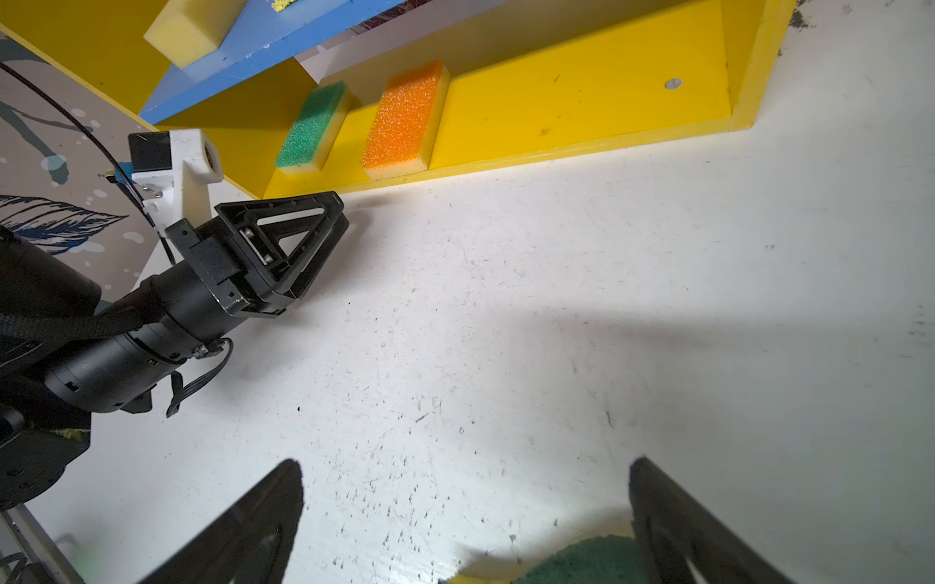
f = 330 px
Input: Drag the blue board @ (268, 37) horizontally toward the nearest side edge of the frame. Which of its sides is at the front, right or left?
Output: left
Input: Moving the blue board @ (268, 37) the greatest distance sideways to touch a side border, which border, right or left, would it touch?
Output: right
